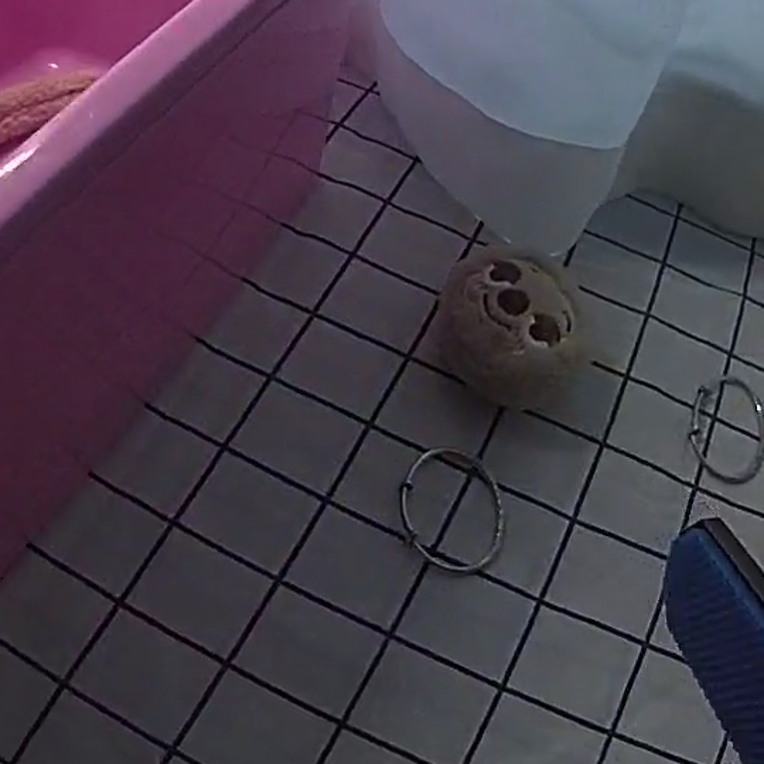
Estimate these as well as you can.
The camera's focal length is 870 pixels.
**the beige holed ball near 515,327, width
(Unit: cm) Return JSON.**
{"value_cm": 6.8}

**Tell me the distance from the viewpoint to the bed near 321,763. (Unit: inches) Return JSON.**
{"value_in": 10.8}

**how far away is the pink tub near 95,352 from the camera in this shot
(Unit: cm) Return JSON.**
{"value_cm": 28.5}

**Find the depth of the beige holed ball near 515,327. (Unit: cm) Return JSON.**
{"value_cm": 34.5}

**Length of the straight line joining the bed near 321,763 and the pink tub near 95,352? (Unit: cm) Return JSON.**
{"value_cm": 16.5}

